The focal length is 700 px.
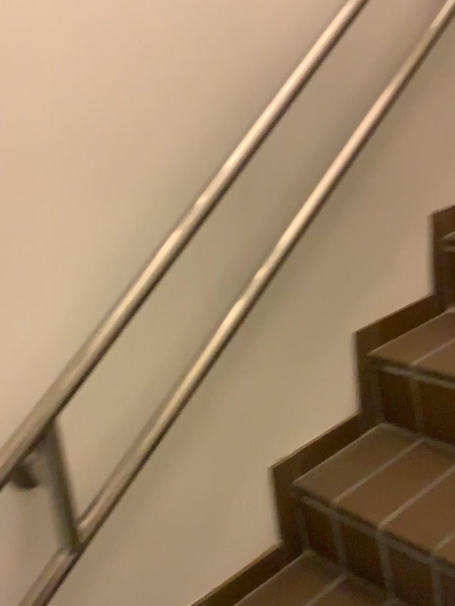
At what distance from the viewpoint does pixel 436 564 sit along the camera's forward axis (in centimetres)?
114

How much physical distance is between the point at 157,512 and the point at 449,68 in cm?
115

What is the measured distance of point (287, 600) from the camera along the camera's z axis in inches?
52.5

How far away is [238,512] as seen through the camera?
1344 millimetres

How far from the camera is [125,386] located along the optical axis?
110cm

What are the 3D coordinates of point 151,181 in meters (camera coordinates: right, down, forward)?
(-0.12, -0.19, 1.07)

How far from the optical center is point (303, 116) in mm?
1294

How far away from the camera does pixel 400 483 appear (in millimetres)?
1353

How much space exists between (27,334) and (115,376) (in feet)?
0.55

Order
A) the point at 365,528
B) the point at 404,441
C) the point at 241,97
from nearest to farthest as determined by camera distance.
the point at 241,97, the point at 365,528, the point at 404,441

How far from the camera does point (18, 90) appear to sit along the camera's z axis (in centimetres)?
90

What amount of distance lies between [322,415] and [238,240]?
0.48 metres

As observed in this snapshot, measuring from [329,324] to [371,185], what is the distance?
0.30 m

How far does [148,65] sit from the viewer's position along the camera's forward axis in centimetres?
103

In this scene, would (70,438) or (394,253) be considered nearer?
(70,438)

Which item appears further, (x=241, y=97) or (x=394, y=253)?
(x=394, y=253)

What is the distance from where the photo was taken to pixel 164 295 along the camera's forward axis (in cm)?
114

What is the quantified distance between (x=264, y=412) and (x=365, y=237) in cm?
43

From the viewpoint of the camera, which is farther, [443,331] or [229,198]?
[443,331]

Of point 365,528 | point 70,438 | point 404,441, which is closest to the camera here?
point 70,438

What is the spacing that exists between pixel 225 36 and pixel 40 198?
0.41m

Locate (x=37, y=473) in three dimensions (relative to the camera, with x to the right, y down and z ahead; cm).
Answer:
(-28, 25, 99)

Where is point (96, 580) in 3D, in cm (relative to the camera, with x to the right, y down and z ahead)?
(-22, 46, 112)
